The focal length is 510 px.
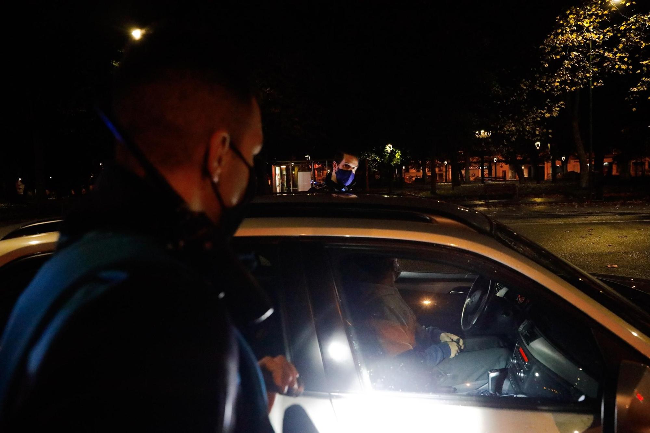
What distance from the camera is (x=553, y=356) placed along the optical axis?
2320 millimetres

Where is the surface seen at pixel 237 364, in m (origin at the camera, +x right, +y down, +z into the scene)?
(-0.13, 0.23, 0.79)

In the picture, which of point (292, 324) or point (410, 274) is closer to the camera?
point (292, 324)

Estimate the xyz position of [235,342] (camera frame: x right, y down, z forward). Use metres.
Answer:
(-0.13, 0.19, 0.76)

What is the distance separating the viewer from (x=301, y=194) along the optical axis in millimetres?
3074

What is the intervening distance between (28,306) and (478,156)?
72243 mm

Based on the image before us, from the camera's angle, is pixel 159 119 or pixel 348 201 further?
pixel 348 201

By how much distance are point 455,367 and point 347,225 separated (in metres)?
1.36

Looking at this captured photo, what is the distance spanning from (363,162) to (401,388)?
26.7m

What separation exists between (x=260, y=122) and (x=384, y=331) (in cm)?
185

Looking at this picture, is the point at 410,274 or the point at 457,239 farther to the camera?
the point at 410,274

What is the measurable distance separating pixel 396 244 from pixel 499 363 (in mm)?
1388

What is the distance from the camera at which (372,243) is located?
75.2 inches

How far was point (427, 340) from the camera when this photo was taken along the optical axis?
3.22 metres

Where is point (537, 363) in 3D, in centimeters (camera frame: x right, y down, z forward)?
(100, 69, 242)

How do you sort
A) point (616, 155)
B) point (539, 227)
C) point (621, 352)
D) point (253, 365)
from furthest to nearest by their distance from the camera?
point (616, 155) → point (539, 227) → point (621, 352) → point (253, 365)

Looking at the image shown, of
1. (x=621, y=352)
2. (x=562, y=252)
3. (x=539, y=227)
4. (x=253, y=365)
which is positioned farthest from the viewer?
(x=539, y=227)

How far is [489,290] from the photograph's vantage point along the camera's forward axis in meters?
3.23

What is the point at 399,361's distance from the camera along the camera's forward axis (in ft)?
8.02

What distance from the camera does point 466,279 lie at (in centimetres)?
428

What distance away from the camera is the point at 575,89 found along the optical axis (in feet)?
88.9

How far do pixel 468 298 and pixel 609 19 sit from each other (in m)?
21.1

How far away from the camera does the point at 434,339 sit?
3268mm
